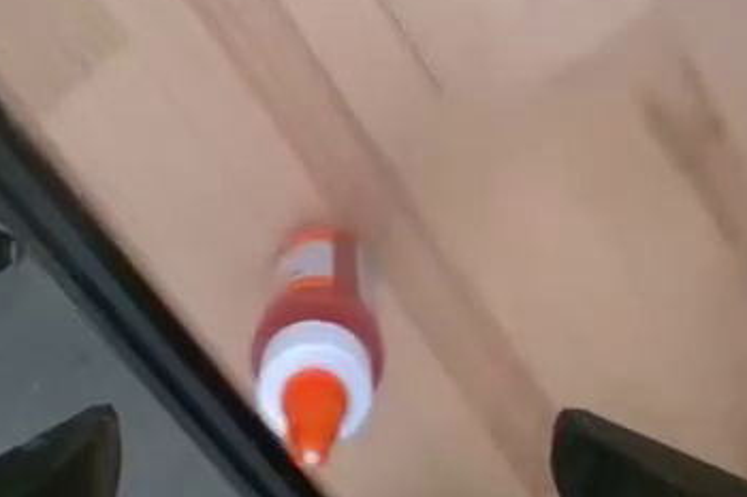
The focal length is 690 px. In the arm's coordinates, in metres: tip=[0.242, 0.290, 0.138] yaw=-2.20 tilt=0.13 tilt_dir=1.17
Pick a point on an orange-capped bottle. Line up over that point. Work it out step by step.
Orange-capped bottle: pixel (312, 350)
Spot straight below the gripper: (369, 218)
Offset right in the image ≈ -0.011 m
Offset up in the image ≈ -0.008 m
Image right, in the arm's axes = (cos(yaw), sin(yaw)) = (cos(-2.20), sin(-2.20)) = (-0.589, -0.808)
Image up, in the arm's axes = (-sin(yaw), cos(yaw)) = (0.808, -0.589)
Move = offset right × image right + offset up × image up = -0.011 × (-0.589, -0.808) + (-0.008) × (0.808, -0.589) = (0.000, 0.014) m
New position = tip + move = (0.242, 0.290) + (0.000, 0.014) = (0.242, 0.304) m
Length of the move = √(0.000² + 0.014²) = 0.014 m
Already lined up (within 0.02 m)? 0.014 < 0.02, so yes
